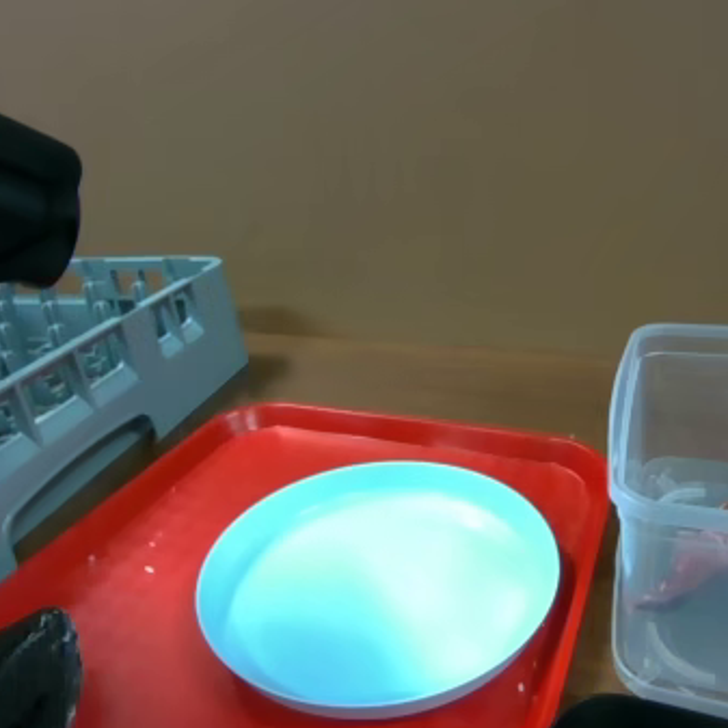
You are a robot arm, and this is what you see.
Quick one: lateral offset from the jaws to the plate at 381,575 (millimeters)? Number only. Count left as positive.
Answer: 20
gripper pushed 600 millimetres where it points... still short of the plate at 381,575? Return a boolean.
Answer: False
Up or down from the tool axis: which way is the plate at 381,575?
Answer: down
